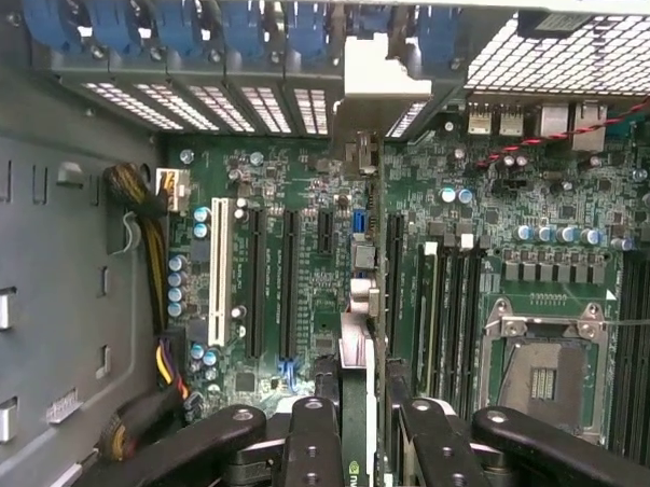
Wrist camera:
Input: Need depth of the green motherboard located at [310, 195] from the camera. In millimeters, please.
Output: 253 millimeters, roughly.
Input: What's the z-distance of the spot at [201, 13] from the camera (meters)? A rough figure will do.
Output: The spot at [201, 13] sits about 0.14 meters away.
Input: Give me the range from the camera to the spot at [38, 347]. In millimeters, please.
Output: Maybe 158 millimeters.
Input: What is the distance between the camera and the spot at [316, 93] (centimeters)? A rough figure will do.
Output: Somewhere near 16 centimeters.
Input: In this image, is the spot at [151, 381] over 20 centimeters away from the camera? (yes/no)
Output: yes
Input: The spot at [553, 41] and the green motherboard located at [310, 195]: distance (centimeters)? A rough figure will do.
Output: 14 centimeters or so.
